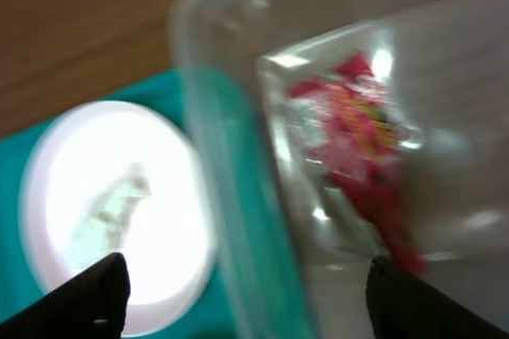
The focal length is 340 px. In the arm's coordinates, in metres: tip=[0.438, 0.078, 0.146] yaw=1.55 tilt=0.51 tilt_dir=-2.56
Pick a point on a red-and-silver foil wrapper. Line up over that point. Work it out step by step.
Red-and-silver foil wrapper: pixel (365, 149)
Spot straight below the gripper: (313, 195)
Gap right in the picture: about 0.034 m
Gap up in the picture: about 0.033 m
Picture right, in the arm's axes = (cos(yaw), sin(yaw)) = (cos(1.55), sin(1.55)) = (0.021, 1.000)
Picture up, in the arm's axes = (-sin(yaw), cos(yaw)) = (-1.000, 0.021)
Move = gap right * picture right + gap up * picture up = 0.034 * (0.021, 1.000) + 0.033 * (-1.000, 0.021) = (-0.032, 0.035) m
Goal = tip + move = (0.438, 0.078) + (-0.032, 0.035) = (0.406, 0.113) m
Length of the move = sqrt((-0.032)^2 + 0.035^2) = 0.047 m
Lined up before moving (within 0.02 m)? 0.047 >= 0.02, so no
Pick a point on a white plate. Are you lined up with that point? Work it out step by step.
White plate: pixel (170, 228)
Spot straight below the gripper: (313, 195)
Gap right in the picture: about -0.111 m
Gap up in the picture: about -0.031 m
Picture right, in the arm's axes = (cos(yaw), sin(yaw)) = (cos(1.55), sin(1.55)) = (0.021, 1.000)
Picture up, in the arm's axes = (-sin(yaw), cos(yaw)) = (-1.000, 0.021)
Move = gap right * picture right + gap up * picture up = -0.111 * (0.021, 1.000) + (-0.031) * (-1.000, 0.021) = (0.029, -0.112) m
Goal = tip + move = (0.438, 0.078) + (0.029, -0.112) = (0.467, -0.034) m
Length of the move = sqrt(0.029^2 + (-0.112)^2) = 0.116 m
Lined up (within 0.02 m)? 0.116 >= 0.02, so no
